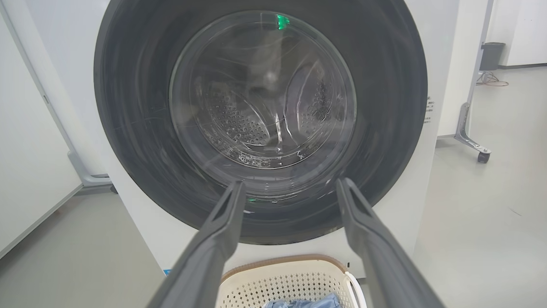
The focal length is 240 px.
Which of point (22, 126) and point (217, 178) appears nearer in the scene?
point (217, 178)

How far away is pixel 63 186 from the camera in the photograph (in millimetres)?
1045

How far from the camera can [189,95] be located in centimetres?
40.3

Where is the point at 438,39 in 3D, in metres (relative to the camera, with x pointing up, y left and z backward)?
(0.174, -0.248, -0.342)

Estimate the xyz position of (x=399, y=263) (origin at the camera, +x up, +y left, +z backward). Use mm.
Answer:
(-32, -37, -67)

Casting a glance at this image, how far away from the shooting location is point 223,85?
410mm

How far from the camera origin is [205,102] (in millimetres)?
418

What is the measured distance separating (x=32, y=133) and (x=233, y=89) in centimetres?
100.5

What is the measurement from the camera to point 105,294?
2.244 ft

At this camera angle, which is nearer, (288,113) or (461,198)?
(288,113)

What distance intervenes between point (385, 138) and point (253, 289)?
0.446 m

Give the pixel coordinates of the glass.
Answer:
(262, 95)

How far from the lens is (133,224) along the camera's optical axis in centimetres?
94.6

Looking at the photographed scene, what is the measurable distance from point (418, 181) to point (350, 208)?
446 millimetres

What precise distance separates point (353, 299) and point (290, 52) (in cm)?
46.4

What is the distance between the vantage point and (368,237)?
7.8 cm

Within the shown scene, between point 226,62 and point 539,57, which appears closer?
point 226,62

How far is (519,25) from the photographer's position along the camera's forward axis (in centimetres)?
228.4
